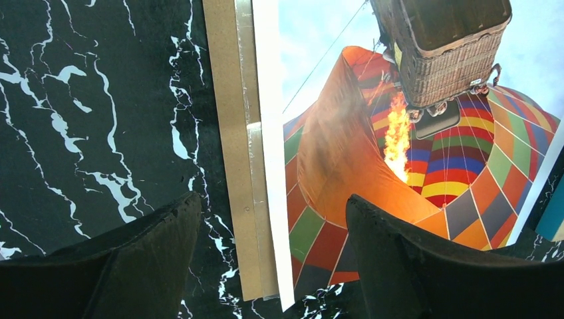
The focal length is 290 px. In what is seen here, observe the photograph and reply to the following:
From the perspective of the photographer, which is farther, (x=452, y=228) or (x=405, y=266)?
(x=452, y=228)

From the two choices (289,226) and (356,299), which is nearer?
(289,226)

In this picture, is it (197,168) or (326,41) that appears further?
(197,168)

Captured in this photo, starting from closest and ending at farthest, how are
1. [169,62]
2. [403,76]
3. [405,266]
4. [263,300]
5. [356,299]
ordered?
[405,266] < [169,62] < [403,76] < [263,300] < [356,299]

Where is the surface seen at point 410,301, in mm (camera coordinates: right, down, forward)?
(37, 38, 78)

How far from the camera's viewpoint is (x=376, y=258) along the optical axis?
10.4 centimetres

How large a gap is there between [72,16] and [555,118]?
1.267ft

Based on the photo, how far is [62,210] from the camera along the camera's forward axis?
8.26 inches

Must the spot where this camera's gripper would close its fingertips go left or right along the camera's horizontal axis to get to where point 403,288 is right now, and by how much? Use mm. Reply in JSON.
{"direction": "right", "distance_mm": 39}

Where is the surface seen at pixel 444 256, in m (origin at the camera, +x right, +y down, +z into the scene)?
(0.039, 0.022, 0.067)

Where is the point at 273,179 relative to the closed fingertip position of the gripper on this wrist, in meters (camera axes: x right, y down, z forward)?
(0.000, -0.004, 0.080)

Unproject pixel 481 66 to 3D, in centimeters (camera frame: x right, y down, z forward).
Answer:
(15.9, -7.4, 22.1)

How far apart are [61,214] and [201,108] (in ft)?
0.436

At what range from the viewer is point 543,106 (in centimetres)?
25.2

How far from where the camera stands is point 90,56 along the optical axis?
170 mm

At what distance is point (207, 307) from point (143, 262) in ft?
0.765

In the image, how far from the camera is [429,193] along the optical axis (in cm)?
27.1

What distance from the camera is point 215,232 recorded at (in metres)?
0.247

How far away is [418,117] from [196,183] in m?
0.184

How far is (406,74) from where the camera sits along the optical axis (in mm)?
211

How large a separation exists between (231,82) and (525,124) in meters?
0.264

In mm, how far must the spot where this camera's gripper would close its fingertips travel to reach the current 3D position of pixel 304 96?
87

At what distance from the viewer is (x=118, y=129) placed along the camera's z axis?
19.2 cm

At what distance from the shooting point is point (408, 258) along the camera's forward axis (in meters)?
0.079

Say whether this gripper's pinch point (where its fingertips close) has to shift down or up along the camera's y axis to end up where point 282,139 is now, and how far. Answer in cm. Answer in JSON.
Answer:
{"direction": "up", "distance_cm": 3.4}

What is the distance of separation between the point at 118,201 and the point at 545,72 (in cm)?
35.9

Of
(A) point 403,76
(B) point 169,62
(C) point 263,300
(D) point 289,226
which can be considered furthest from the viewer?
(C) point 263,300
